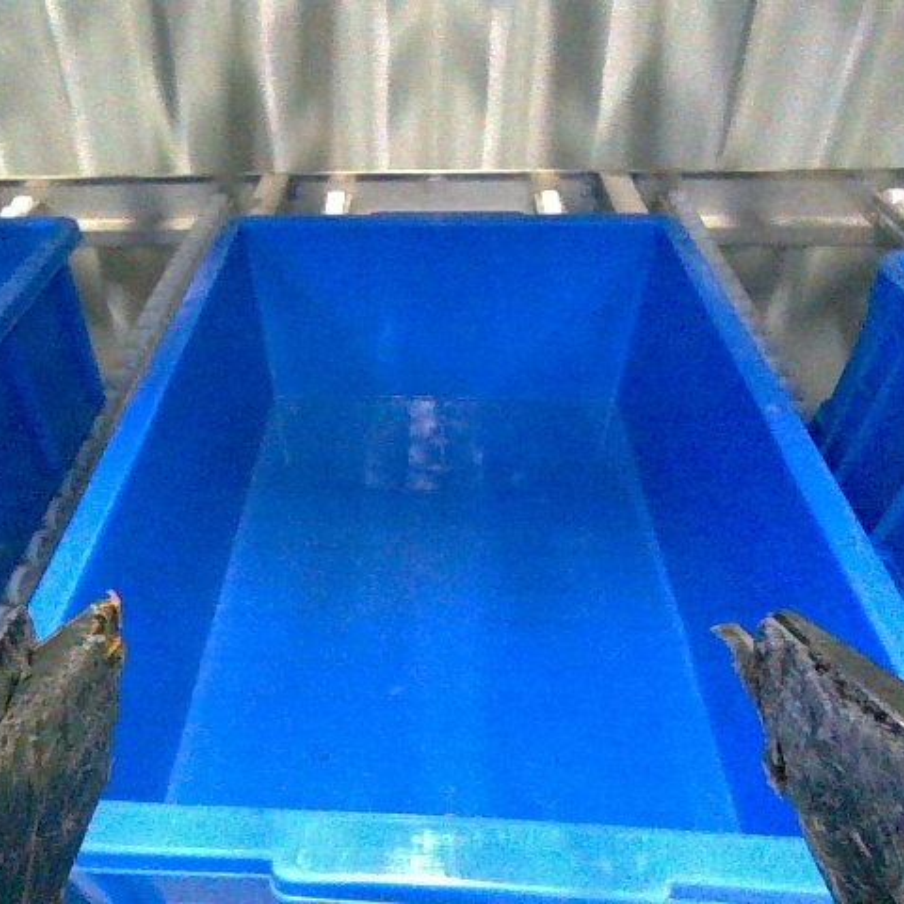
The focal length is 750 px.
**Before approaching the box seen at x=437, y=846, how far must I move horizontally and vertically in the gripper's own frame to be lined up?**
1.0 cm right, 14.8 cm down

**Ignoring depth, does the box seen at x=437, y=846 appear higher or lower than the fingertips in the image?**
lower

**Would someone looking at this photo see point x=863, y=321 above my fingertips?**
yes

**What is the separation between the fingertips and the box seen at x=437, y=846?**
16.1 cm

